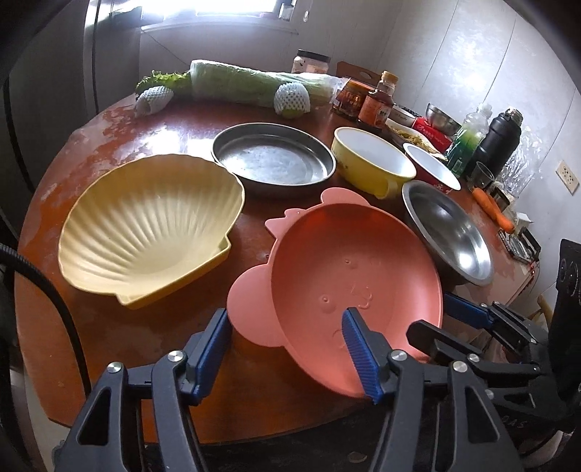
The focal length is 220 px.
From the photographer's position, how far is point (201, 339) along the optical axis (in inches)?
3.36

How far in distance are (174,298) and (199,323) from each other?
2.5 centimetres

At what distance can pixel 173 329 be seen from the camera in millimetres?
117

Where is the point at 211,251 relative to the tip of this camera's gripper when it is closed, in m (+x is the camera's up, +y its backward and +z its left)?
(0.036, -0.014, 0.052)

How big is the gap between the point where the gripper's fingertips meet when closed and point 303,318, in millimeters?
12

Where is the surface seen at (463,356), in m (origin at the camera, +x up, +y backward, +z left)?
(-0.058, -0.086, -0.098)

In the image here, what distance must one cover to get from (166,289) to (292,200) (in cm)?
14.1

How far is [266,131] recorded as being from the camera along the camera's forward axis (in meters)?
0.26

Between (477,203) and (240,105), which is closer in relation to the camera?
(240,105)

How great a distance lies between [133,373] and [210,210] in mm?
134

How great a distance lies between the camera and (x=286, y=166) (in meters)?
0.24

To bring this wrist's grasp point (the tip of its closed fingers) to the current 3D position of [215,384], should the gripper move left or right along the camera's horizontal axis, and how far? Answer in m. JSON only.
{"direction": "left", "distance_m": 0.041}

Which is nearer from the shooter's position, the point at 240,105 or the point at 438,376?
the point at 438,376

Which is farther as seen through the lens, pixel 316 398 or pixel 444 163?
pixel 444 163

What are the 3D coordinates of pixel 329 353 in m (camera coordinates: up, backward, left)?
(-0.060, -0.124, -0.025)

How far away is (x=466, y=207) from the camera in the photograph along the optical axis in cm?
34.4

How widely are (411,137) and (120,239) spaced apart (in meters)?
0.58

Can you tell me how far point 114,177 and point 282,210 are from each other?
0.16 meters

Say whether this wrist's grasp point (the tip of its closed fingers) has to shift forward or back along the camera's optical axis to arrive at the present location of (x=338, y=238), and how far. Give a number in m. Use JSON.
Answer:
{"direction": "forward", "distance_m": 0.047}

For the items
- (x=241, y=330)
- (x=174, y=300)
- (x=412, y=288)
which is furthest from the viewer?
(x=412, y=288)

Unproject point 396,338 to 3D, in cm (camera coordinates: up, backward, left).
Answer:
(-6.1, -13.9, -7.8)

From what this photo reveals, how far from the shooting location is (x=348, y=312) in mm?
111

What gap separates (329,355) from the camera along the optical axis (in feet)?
0.41

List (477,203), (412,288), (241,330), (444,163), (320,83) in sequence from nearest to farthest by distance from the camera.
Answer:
(241,330) < (412,288) < (320,83) < (477,203) < (444,163)

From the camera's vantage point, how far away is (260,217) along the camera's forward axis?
187mm

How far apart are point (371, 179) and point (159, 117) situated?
34.6 cm

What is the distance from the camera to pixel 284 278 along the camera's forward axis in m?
0.14
